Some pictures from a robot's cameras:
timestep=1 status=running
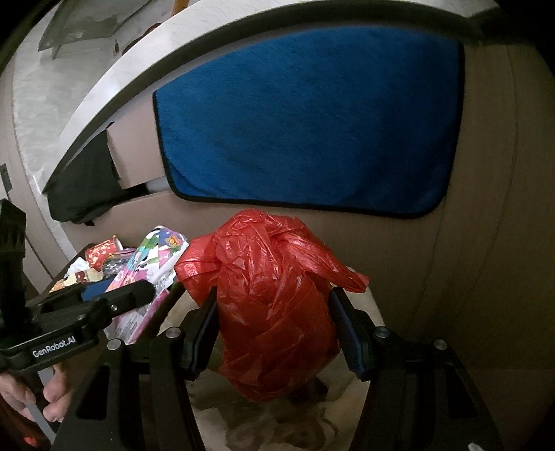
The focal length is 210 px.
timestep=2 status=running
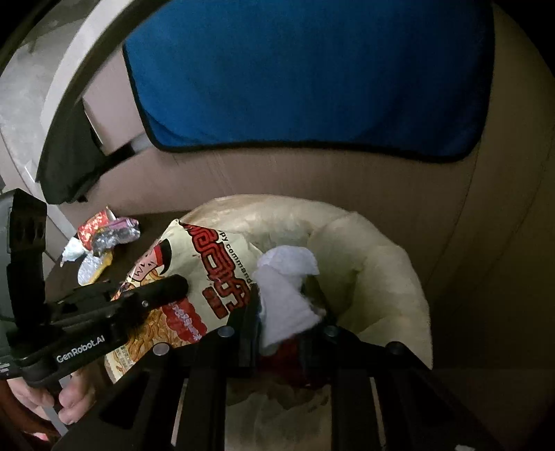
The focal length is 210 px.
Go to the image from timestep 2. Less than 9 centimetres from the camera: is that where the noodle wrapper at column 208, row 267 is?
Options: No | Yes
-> No
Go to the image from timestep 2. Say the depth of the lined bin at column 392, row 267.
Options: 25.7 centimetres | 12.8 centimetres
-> 12.8 centimetres
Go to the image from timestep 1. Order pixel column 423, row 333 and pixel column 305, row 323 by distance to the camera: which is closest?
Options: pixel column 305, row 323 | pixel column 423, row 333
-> pixel column 305, row 323
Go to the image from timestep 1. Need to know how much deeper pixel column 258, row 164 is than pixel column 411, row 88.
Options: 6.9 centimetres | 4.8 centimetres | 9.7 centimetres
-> 9.7 centimetres
